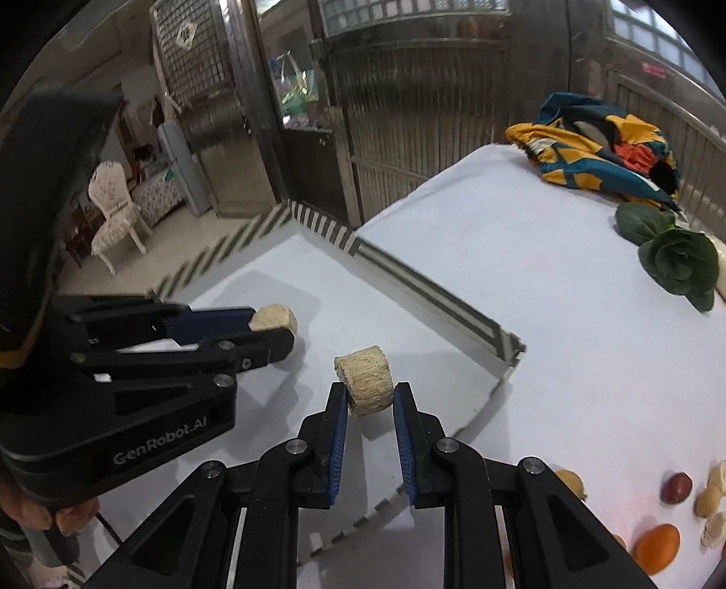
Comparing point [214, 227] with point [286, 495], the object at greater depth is point [214, 227].
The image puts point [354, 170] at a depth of 105.4 cm.
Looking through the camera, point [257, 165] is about 160.8 cm away.
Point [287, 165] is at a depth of 168.2 cm.
